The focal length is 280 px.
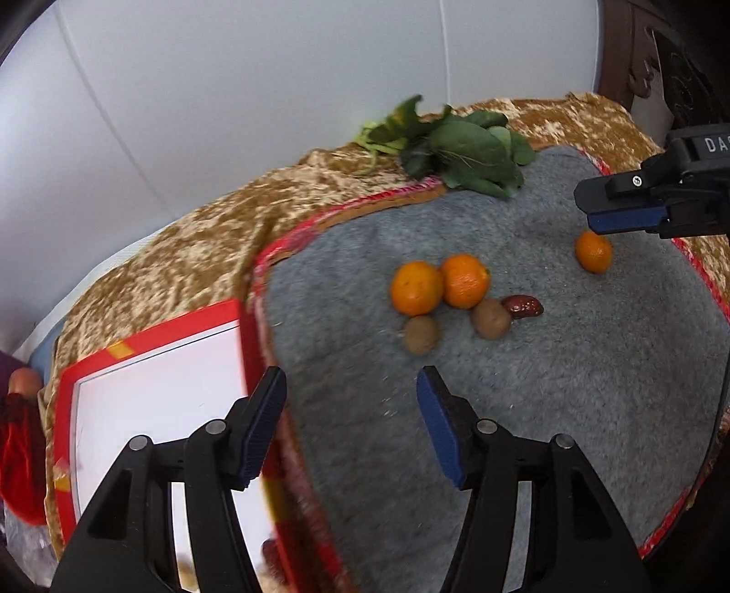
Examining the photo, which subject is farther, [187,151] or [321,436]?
[187,151]

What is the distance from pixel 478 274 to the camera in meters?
0.163

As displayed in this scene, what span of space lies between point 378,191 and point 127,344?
266 mm

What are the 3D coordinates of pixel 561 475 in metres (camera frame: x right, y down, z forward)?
(0.055, 0.046, 0.047)

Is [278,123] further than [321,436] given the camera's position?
Yes

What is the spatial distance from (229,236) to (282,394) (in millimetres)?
195

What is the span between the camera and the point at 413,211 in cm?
21.6

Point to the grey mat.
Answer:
(524, 433)

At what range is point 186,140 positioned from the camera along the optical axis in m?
0.234

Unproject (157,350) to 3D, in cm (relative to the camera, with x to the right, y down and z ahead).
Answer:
(-16.3, 4.4, 19.4)

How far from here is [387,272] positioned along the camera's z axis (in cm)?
19.6

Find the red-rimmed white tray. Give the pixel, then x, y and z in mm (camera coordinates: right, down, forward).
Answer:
[159, 378], at (-156, 65, 185)

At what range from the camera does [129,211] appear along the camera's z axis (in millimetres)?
262

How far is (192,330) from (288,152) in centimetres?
23.0

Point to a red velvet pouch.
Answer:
(17, 455)

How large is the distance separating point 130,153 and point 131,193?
2.09 inches

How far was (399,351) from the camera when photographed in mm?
174

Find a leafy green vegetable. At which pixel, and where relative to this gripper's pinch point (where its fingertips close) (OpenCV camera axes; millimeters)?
[460,150], offset (79, -142, 42)

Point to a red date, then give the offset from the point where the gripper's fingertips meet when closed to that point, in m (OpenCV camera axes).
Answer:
[524,306], offset (0.116, -0.030, 0.031)

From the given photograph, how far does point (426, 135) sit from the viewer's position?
0.629ft

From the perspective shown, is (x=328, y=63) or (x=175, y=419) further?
(x=328, y=63)

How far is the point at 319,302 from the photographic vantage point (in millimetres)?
192
